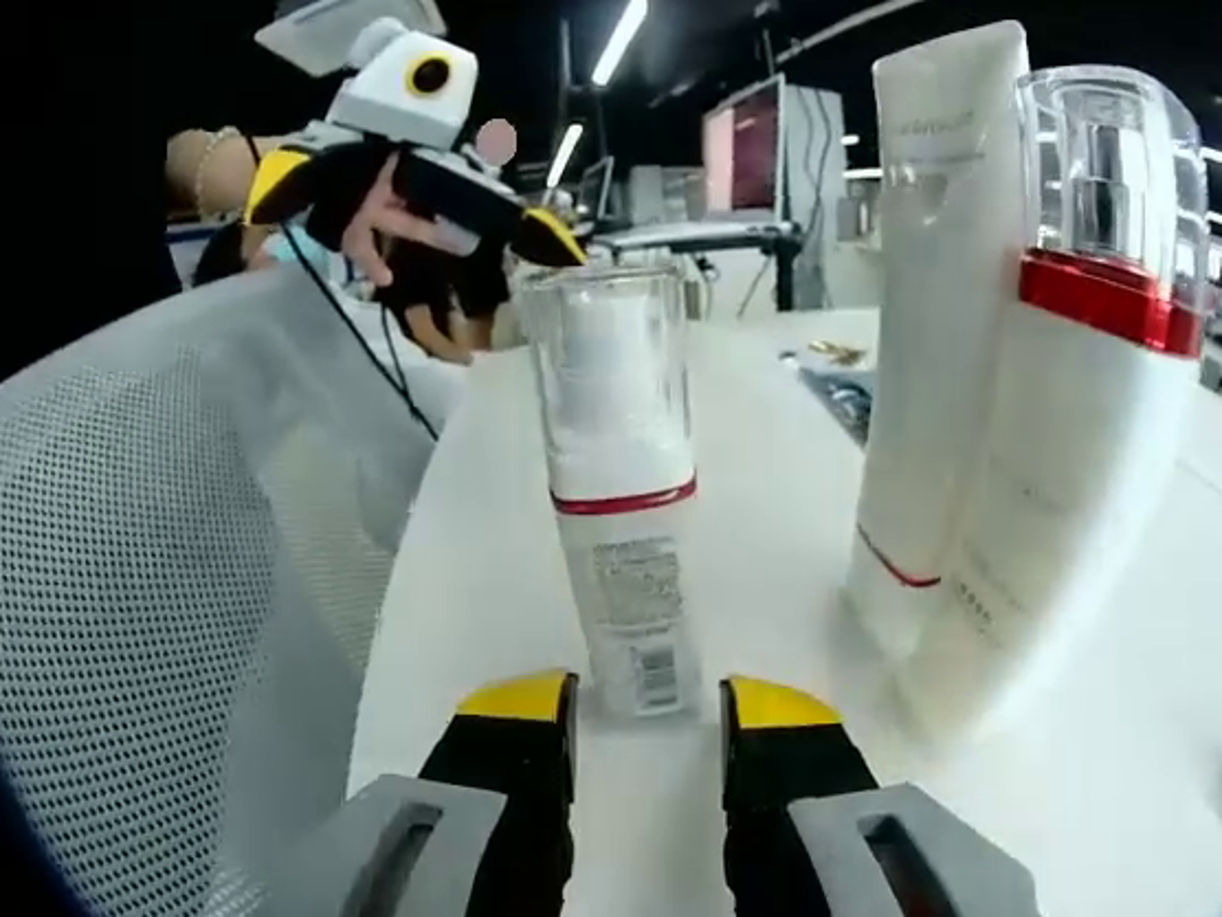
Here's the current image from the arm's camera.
Determine the physical width of the small bottle at (612, 425). Answer in mm. Tell me briefly. 29 mm, roughly.
distance from the small bottle at (612, 425) to the white tube at (948, 124)? Answer in mm. Tell me briefly. ~110 mm
